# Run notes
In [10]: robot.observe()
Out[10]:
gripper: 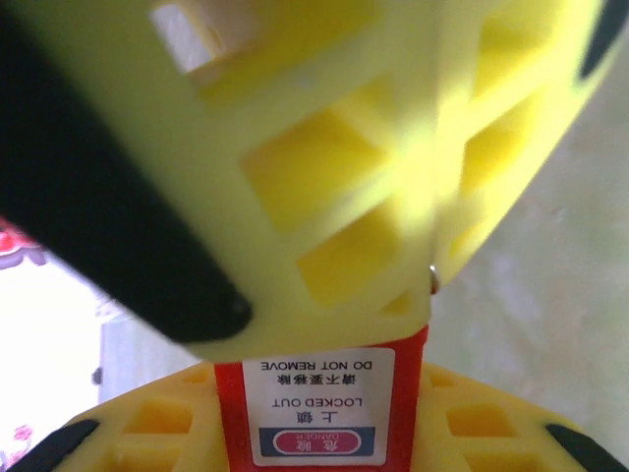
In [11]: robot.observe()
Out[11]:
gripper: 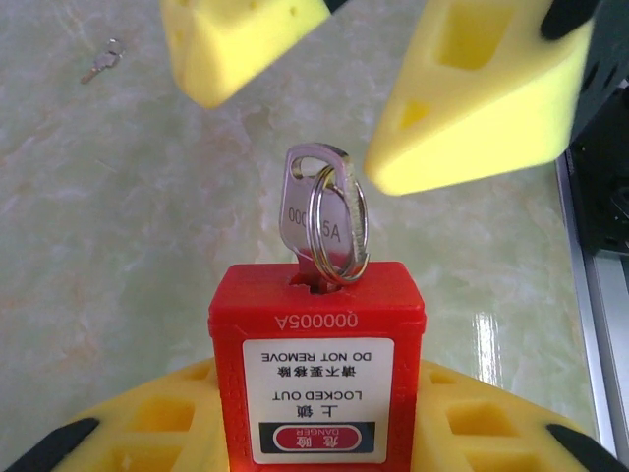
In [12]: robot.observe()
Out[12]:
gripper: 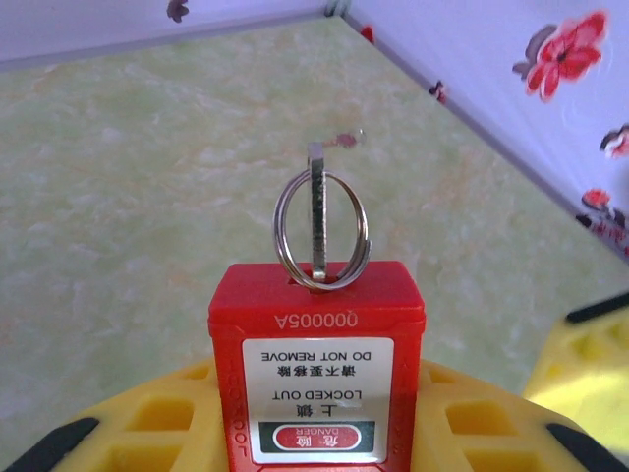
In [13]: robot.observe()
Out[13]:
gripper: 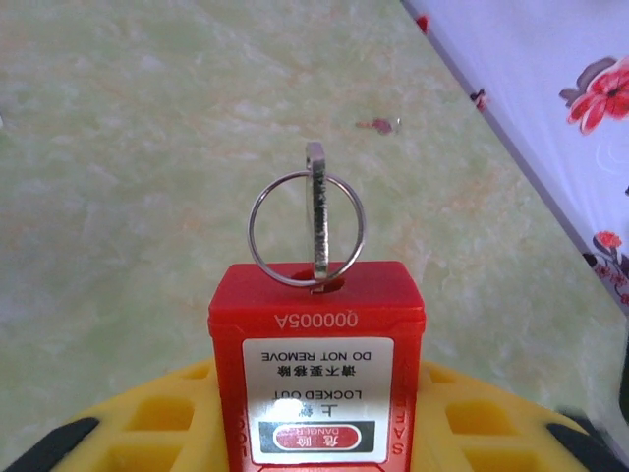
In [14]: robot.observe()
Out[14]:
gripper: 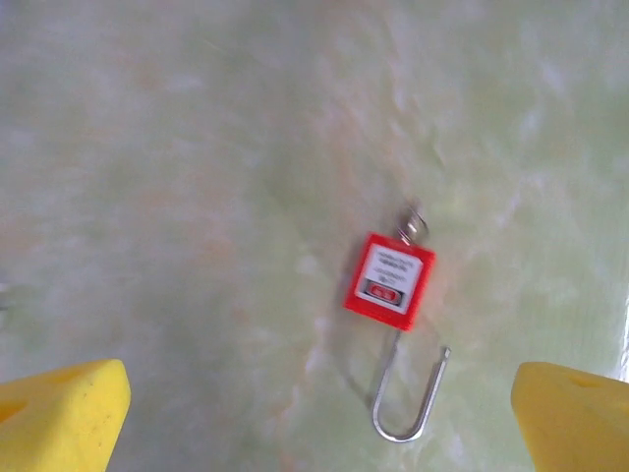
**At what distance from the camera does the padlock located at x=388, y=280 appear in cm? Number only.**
20.9

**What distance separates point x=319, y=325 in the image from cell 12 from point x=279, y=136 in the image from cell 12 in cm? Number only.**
41.3

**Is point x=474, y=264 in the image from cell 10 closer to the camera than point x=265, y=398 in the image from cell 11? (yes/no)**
no

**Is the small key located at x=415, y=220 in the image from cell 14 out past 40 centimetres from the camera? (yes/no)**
no

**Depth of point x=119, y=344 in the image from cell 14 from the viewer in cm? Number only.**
27.6

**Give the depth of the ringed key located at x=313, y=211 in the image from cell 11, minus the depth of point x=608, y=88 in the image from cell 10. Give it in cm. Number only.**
-3.2

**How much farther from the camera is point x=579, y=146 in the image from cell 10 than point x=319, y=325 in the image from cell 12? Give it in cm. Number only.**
4.0

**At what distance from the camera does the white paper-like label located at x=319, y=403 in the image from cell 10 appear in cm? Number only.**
7.1

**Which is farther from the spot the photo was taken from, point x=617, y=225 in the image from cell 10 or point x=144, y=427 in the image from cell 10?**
point x=617, y=225 in the image from cell 10

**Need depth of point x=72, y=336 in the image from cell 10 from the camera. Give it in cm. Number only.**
51.2

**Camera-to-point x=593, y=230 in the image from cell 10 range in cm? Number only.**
10.3

